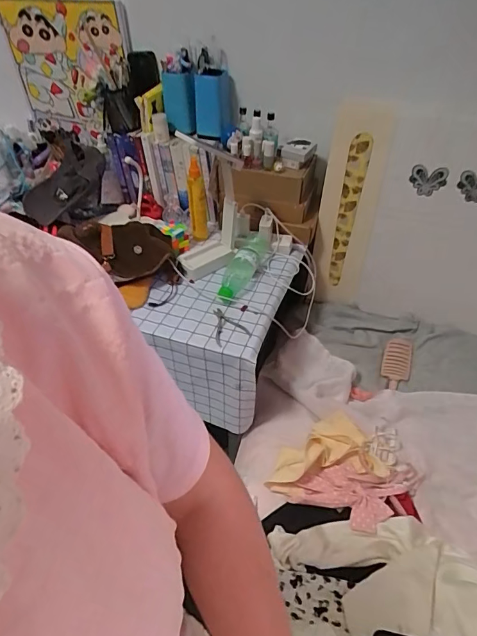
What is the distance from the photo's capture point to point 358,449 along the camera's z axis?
0.897 m

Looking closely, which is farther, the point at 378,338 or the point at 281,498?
the point at 378,338

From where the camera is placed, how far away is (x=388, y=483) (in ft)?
2.809

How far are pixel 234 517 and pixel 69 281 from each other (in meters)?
0.233

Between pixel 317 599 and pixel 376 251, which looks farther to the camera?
pixel 376 251

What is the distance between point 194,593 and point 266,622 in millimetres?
61

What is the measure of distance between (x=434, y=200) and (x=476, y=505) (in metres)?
0.685

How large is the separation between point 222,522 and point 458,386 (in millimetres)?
896

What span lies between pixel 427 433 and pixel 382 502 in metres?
0.212

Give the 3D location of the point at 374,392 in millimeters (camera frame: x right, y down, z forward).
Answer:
(340, 186, 1039)

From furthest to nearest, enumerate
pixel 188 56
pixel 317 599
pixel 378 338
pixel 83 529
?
1. pixel 378 338
2. pixel 188 56
3. pixel 317 599
4. pixel 83 529

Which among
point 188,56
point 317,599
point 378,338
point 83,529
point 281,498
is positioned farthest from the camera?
point 378,338

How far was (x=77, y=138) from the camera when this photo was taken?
1229 mm

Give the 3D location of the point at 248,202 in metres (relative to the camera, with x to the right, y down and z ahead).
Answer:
(0.026, -0.297, 1.068)

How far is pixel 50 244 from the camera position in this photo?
22.4 centimetres

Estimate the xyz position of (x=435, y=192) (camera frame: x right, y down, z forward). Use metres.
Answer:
(0.465, -0.298, 0.983)

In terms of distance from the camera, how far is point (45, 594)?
0.177m

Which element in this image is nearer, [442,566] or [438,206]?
[442,566]

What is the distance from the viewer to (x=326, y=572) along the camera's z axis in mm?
714

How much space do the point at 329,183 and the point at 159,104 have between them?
18.72 inches

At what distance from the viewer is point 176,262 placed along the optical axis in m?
0.965

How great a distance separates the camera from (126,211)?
1177 mm

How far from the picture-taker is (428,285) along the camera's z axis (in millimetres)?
1266
